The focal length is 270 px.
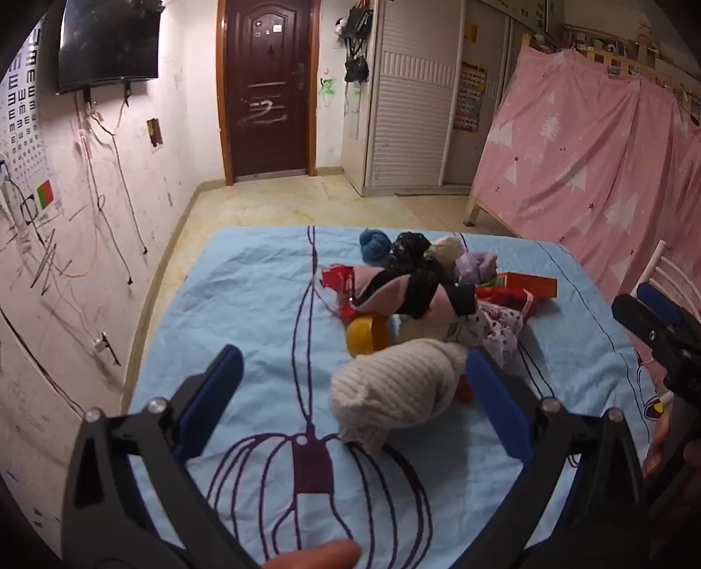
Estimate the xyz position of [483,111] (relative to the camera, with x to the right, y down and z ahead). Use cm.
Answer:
(120.6, -153.9, 196.7)

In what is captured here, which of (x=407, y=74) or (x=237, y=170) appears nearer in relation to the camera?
(x=407, y=74)

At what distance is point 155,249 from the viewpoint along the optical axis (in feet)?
4.062

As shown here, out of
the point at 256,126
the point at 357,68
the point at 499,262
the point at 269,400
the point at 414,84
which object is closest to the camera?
the point at 269,400

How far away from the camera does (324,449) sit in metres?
0.152

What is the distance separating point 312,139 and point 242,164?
71.2 cm

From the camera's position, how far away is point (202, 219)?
1.819 metres

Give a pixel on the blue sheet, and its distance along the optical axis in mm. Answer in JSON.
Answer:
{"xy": [246, 298], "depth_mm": 253}

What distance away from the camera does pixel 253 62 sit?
1670 mm

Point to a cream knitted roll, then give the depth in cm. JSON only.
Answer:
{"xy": [394, 392], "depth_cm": 12.4}

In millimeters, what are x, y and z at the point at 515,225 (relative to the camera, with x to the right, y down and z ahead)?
(1027, -327, 1493)

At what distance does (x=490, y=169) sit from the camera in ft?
5.264

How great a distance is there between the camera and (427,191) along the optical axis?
7.634ft

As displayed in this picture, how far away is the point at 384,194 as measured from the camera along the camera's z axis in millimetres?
2240

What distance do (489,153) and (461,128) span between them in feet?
2.158

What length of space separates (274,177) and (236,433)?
2658mm

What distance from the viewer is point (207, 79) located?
1.596 metres

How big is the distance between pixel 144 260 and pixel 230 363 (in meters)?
1.446

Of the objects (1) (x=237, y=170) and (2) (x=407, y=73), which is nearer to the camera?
(2) (x=407, y=73)
